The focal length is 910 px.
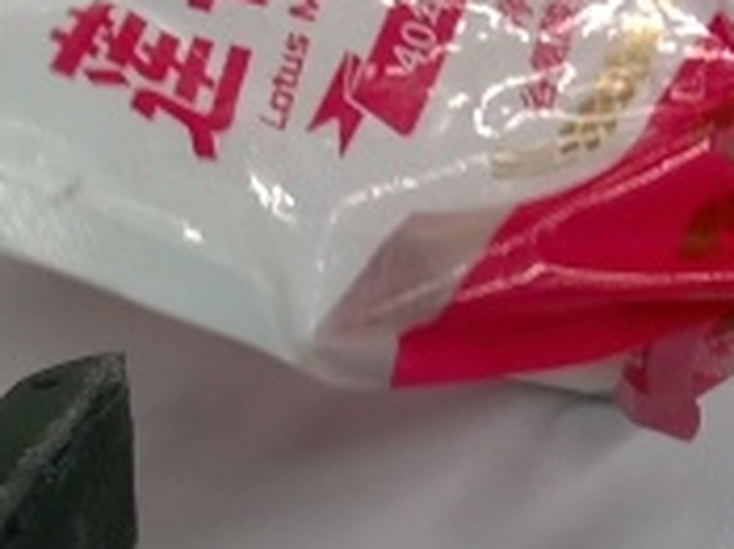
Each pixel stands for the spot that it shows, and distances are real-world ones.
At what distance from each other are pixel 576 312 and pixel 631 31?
0.040m

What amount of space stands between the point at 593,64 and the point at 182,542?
4.18 inches

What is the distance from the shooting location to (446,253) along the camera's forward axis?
0.125 meters

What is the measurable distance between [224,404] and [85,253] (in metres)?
0.066

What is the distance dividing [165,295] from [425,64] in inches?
1.89

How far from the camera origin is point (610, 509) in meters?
0.169

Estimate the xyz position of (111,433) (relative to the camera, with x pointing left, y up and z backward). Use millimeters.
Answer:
(26, -16, -93)

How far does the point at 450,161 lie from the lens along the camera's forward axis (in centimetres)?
12.8

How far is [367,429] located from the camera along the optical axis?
0.580ft

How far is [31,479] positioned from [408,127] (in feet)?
0.243

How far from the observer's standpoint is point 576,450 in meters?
0.176

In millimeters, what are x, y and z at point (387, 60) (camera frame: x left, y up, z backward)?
(-3, 29, -130)

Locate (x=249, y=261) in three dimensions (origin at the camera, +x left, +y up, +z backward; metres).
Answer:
(0.016, 0.002, -0.123)

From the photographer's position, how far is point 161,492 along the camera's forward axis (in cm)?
16.7

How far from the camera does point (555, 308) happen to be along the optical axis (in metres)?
0.127

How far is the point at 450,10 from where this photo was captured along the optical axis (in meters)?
0.131

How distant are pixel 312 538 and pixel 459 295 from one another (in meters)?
0.064

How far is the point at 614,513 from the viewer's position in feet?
0.553
